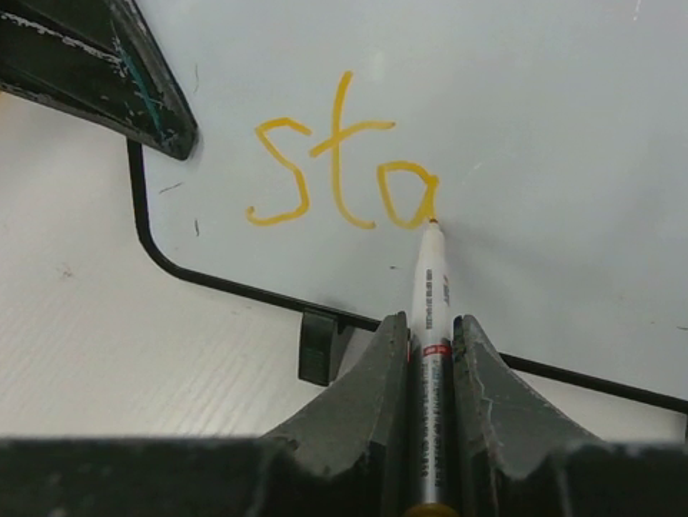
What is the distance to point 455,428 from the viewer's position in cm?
10.4

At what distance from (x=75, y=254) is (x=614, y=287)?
0.23m

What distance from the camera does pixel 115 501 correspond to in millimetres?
34

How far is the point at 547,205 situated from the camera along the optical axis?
0.20 metres

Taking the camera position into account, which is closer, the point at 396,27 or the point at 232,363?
the point at 396,27

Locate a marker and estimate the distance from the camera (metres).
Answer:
(431,285), 0.158 metres

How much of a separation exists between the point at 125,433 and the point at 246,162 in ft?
0.40

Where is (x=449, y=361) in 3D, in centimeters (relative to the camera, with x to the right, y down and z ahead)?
(2.2, 2.1, 12.5)

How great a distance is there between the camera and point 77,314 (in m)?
0.29

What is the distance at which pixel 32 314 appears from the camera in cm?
28.8

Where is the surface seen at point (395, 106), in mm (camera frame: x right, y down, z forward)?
(18, -51, 209)

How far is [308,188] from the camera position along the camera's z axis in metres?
0.24

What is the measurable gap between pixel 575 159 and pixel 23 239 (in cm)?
24.5

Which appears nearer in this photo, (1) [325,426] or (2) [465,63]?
(1) [325,426]

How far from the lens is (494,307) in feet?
0.76

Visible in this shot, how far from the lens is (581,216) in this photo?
0.20 m

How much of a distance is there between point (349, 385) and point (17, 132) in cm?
28.8

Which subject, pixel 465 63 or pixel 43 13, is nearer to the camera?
pixel 465 63
